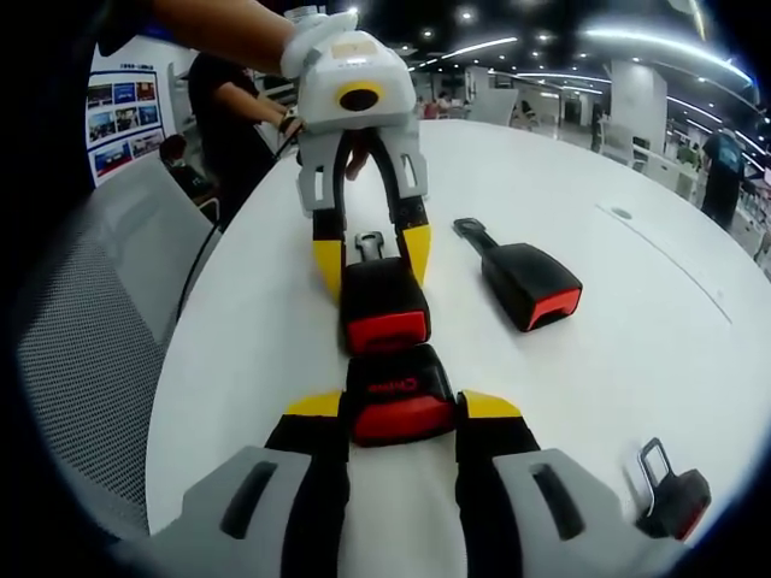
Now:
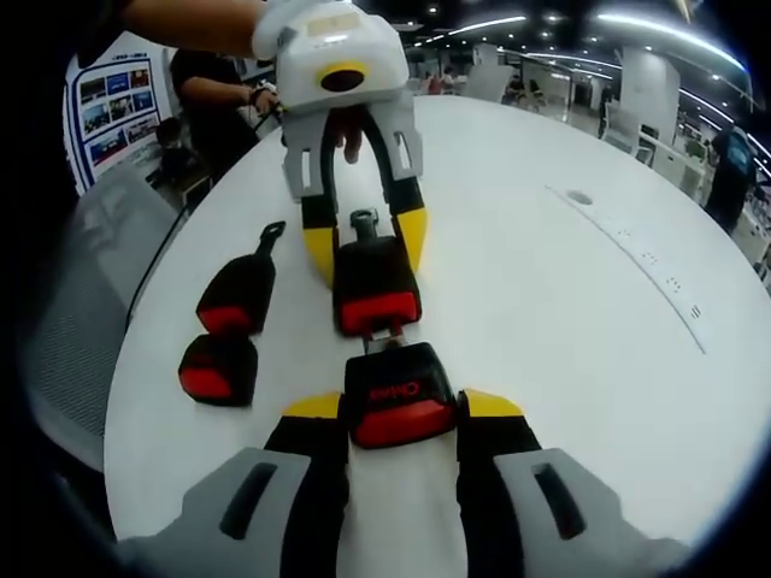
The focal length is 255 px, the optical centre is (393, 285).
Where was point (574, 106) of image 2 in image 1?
[564, 124]
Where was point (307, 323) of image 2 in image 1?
[477, 327]
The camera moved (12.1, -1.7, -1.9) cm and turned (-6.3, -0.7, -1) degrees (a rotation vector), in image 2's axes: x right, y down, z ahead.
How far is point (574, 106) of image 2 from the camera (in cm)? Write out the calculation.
Match in image 1: (564, 124)
Lens distortion: too large to triangulate
Depth by eye ≈ 301.3 cm
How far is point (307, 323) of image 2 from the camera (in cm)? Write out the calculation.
Match in image 1: (477, 327)
Lens distortion: small
Without the rotation = (477, 327) rotated by (6.3, 0.7, 1) degrees = (479, 300)
Parallax in x = 479 − 307 = 172 px
Pixels from centre = 479 − 393 = 86 px
Depth = (focal length × move right − pixels from centre × move ahead) ÷ parallax = (255 × 12.1 − 86 × (-1.9)) ÷ 172 = (3085.5 − (-163.4)) ÷ 172 = 3248.9 ÷ 172 = 18.9 cm
